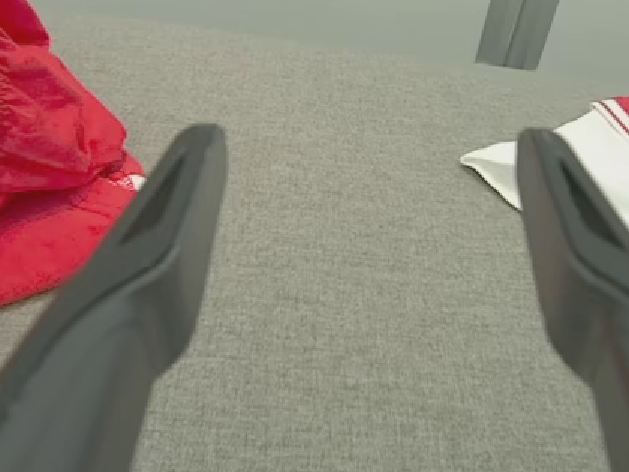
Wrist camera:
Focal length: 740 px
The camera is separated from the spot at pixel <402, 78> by 45.3 cm.
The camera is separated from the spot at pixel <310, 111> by 39.7 cm.
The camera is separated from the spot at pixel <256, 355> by 26.6 cm.
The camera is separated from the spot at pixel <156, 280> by 8.3 cm.
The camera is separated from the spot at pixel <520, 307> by 29.6 cm.
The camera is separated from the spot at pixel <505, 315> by 29.3 cm.
